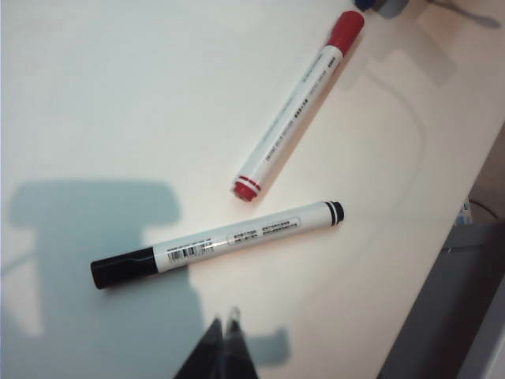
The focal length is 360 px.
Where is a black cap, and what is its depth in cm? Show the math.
Location: (109, 272)
Endpoints: (120, 255), (127, 280)
Size in pixels = √((127 − 120)² + (280 − 255)²) = 26 px
Real size ≈ 1.3 cm
Distance = focal length × real size / size in pixels = 360 × 1.3 / 26 = 18.0 cm
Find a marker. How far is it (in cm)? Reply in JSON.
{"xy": [251, 177], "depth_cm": 20.7}
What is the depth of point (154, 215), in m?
0.206
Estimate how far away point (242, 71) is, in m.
0.228
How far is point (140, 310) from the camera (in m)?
0.198
